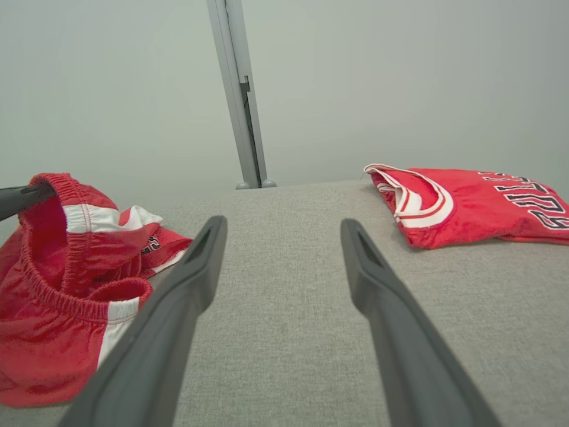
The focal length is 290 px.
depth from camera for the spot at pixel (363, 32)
About 22.4 inches.
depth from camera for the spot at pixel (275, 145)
About 27.8 inches.
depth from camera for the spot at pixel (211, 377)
About 8.0 inches.
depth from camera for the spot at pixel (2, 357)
About 7.4 inches.
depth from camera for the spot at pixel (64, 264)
About 8.7 inches.
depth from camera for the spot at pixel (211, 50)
About 23.8 inches.
